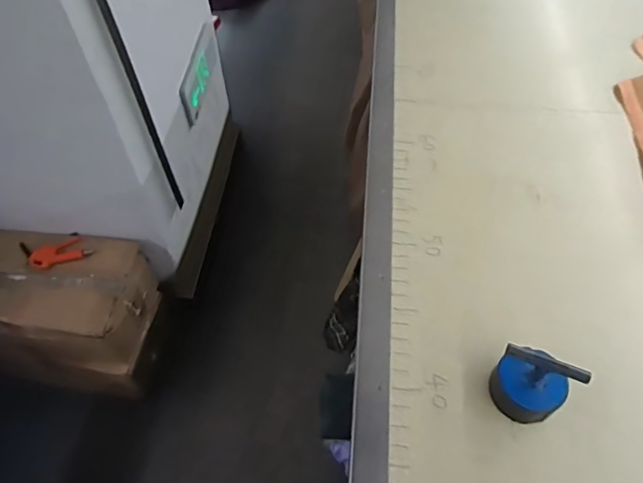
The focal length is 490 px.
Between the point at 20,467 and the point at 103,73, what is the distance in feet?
3.55

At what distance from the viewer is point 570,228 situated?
0.87 m

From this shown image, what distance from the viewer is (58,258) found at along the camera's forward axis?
1.28 m

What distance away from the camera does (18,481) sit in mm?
1329

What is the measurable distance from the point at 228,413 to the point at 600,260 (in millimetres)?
1063

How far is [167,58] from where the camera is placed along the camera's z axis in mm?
1340

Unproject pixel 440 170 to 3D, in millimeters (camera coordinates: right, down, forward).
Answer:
(224, -132, 926)

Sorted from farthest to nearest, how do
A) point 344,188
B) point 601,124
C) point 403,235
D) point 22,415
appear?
point 344,188
point 22,415
point 601,124
point 403,235

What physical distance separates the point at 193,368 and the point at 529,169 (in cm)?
108.0

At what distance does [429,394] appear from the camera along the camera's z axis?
679 millimetres

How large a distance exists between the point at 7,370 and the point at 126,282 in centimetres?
43.2

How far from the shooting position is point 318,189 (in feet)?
6.03

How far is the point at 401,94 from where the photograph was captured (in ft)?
3.46

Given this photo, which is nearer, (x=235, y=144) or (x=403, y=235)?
(x=403, y=235)

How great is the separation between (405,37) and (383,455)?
0.95 metres

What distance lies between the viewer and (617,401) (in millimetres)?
668

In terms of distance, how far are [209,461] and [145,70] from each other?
106.6 centimetres

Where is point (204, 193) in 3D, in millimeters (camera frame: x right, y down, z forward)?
(-390, -158, 1642)

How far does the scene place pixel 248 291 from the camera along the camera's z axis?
1.62m

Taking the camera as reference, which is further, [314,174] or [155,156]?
[314,174]

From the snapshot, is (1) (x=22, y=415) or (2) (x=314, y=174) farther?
(2) (x=314, y=174)

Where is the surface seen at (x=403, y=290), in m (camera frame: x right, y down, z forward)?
(0.130, 0.077, 0.778)

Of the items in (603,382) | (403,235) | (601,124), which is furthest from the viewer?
(601,124)
